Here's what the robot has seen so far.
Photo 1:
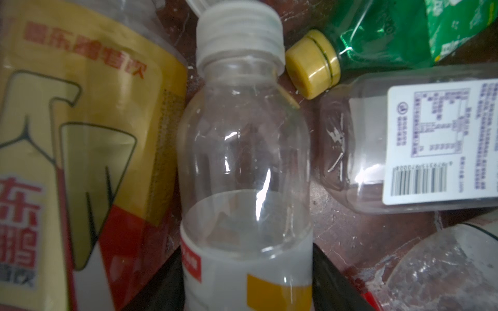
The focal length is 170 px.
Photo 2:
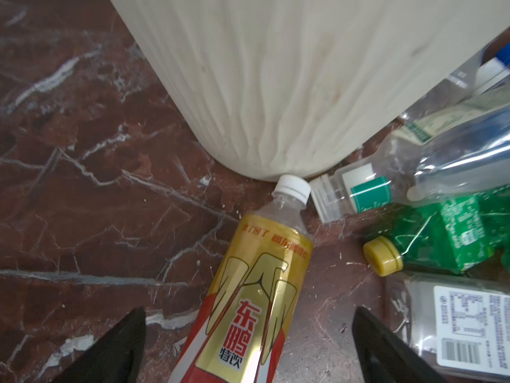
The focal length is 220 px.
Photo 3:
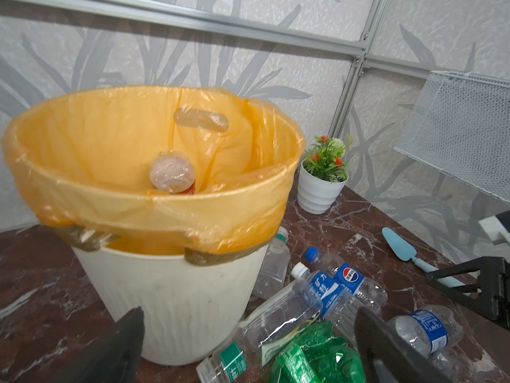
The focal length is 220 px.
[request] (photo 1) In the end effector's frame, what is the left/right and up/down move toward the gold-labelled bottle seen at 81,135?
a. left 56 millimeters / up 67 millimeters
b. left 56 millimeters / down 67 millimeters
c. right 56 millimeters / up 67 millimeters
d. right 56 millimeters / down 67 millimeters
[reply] a.
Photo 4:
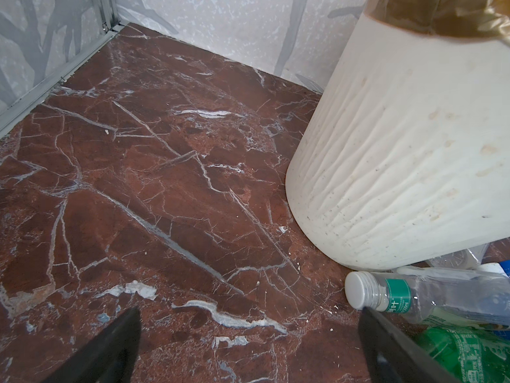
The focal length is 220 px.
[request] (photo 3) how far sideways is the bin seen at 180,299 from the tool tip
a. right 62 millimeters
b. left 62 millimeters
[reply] b.
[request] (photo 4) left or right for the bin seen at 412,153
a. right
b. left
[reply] a.
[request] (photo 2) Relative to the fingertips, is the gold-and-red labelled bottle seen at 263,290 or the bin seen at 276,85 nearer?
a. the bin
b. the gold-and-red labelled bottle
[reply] b.
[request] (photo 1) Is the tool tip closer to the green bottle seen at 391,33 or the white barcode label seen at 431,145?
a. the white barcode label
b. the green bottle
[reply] a.
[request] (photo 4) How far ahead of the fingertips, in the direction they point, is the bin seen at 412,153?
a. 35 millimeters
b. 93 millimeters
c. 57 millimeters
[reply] b.
